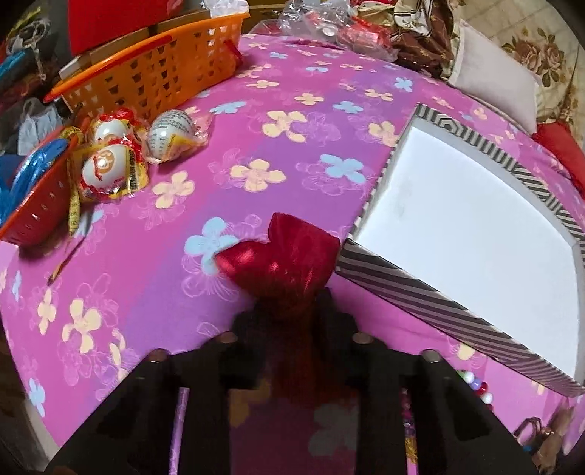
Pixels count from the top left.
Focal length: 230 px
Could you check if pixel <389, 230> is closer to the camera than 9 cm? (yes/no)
no
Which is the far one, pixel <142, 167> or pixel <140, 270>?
pixel <142, 167>
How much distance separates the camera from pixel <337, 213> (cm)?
16
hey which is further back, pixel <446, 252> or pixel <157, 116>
pixel <157, 116>
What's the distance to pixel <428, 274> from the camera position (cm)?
14
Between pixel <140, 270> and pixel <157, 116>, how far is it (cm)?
22
